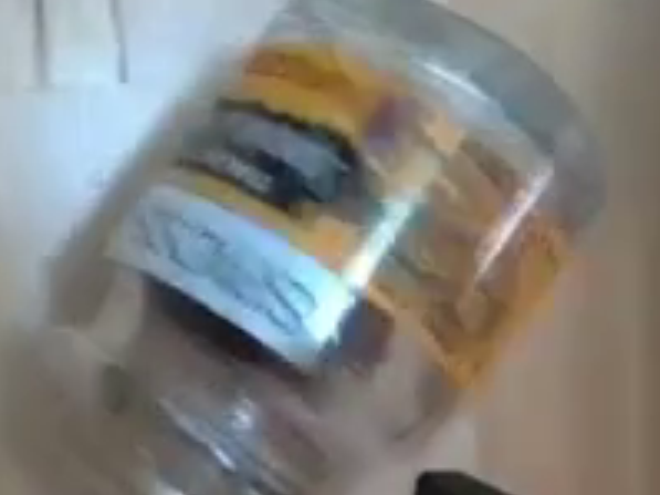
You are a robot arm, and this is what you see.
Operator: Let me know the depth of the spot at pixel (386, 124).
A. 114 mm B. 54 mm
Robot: A.
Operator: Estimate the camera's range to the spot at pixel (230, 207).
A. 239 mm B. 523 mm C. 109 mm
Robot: C.
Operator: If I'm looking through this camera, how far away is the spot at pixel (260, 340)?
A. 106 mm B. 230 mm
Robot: A.
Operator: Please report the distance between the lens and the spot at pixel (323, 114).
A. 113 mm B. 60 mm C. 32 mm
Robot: A.
